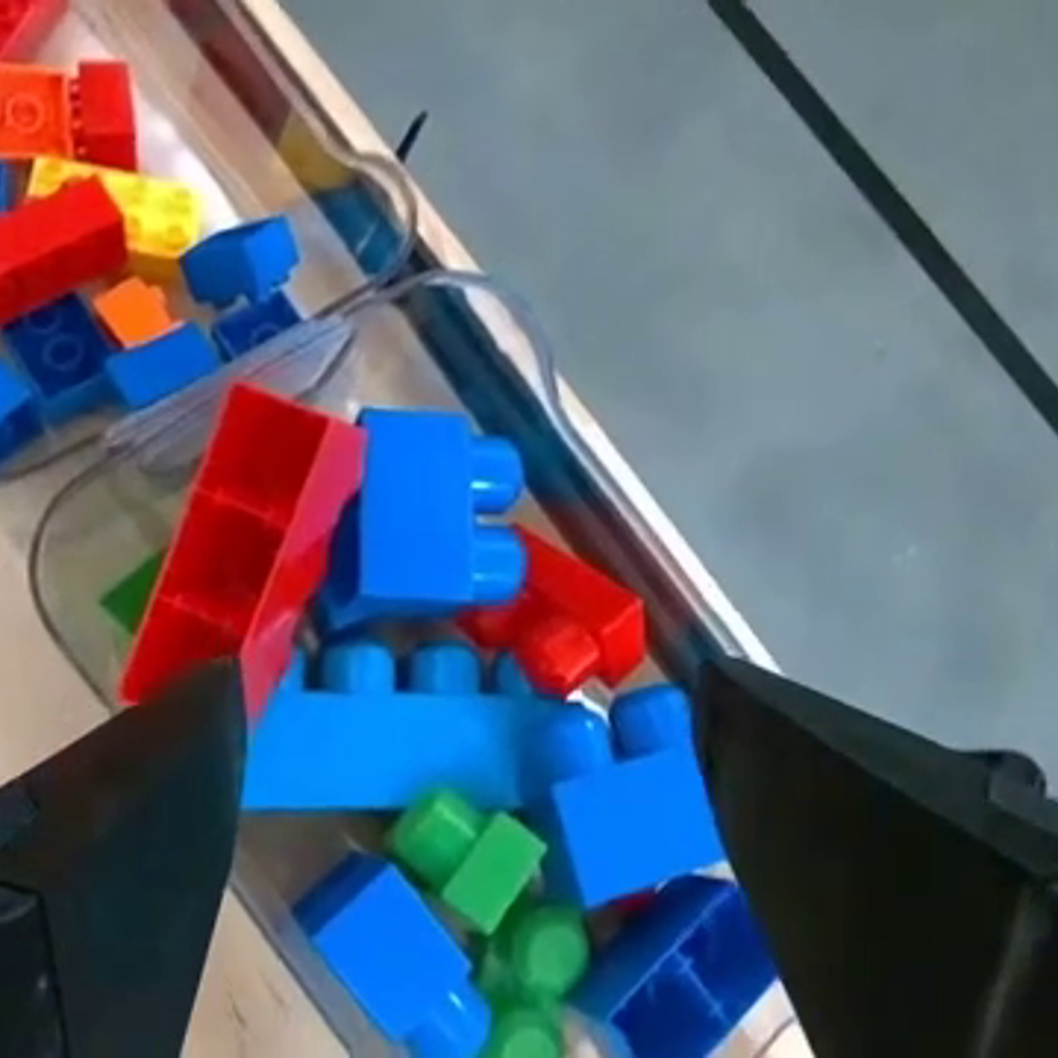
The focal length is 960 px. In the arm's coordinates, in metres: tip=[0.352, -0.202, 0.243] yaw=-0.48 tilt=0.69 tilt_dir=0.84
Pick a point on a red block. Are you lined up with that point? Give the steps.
Red block: pixel (42, 248)
Spot straight below the gripper: (288, 785)
Offset right in the image ≈ -0.091 m
Offset up in the image ≈ 0.170 m
Image right, in the arm's axes = (cos(yaw), sin(yaw)) = (cos(-0.48), sin(-0.48)) = (0.887, -0.462)
Image up, in the arm's axes = (-sin(yaw), cos(yaw)) = (0.462, 0.887)
Move = offset right * image right + offset up * image up = -0.091 * (0.887, -0.462) + 0.170 * (0.462, 0.887) = (-0.002, 0.193) m
Target = tip + move = (0.352, -0.202) + (-0.002, 0.193) = (0.350, -0.009) m
Length of the move = sqrt((-0.002)^2 + 0.193^2) = 0.193 m
Lined up (within 0.02 m)? 0.193 >= 0.02, so no
